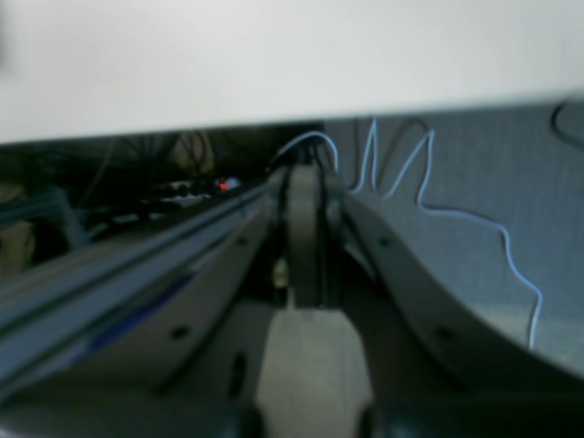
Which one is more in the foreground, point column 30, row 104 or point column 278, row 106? point column 278, row 106
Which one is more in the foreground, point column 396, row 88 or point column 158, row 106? point column 396, row 88
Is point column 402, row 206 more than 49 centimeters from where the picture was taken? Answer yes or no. yes
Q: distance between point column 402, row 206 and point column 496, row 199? approx. 23.2 centimeters
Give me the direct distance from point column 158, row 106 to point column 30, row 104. approx. 7.1 centimeters
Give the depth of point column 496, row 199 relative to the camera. approx. 80.8 centimeters
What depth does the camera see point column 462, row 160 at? approx. 80.7 centimeters
